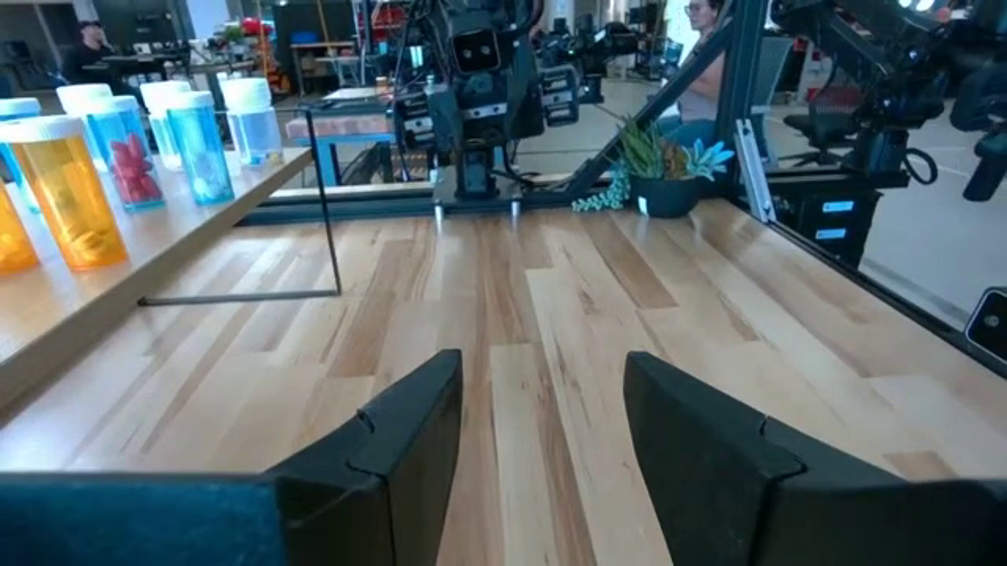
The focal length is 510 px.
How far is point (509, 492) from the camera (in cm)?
28.9
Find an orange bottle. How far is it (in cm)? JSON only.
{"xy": [71, 187], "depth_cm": 21.1}
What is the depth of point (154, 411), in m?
0.363
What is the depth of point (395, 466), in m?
0.061
